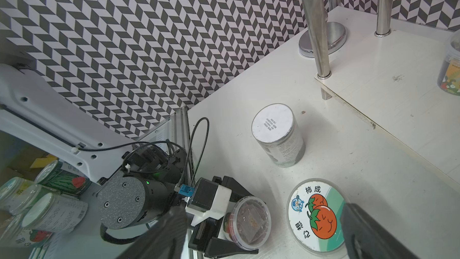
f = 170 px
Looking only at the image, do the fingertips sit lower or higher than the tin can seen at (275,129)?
lower
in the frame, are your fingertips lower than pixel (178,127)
yes
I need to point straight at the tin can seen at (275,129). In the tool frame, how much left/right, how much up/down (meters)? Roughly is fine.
0.04 m to the right / 0.07 m down
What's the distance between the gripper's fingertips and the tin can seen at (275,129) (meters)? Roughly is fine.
0.21 m
